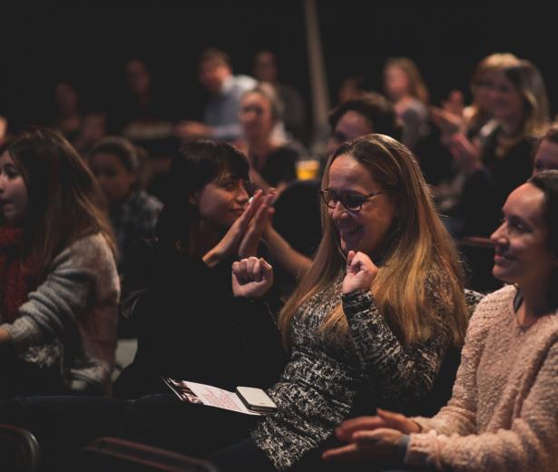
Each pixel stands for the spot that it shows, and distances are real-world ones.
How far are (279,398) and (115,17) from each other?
8135mm

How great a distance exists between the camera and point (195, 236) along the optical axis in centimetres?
301

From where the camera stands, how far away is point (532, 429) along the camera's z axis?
1.74m

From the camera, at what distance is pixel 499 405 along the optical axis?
72.8 inches

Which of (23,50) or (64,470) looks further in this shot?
(23,50)

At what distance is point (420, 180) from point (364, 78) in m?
8.03

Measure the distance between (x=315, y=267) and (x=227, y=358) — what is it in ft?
1.39

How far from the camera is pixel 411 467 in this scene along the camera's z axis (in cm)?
185

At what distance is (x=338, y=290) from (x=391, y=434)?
1.85 feet

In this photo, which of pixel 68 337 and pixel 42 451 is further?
pixel 68 337

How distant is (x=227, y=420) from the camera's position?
246 cm

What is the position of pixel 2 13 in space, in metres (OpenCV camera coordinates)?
(-2.87, -2.31, 9.29)

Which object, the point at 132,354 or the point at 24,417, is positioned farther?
the point at 132,354

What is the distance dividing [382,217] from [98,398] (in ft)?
3.17

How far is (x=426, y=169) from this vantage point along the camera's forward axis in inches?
217

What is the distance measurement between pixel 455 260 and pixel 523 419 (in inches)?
24.1

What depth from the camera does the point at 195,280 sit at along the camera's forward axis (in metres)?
2.72

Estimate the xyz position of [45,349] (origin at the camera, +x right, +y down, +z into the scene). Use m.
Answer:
(-0.76, 0.37, 2.90)

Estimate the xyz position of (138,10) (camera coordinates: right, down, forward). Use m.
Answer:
(-1.55, -2.48, 9.84)

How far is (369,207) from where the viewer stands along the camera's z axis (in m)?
2.29

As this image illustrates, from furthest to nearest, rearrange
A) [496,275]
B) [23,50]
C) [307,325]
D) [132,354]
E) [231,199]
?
[23,50]
[132,354]
[231,199]
[307,325]
[496,275]

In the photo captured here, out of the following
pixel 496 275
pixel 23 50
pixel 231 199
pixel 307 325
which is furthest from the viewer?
pixel 23 50

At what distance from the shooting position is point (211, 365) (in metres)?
2.66
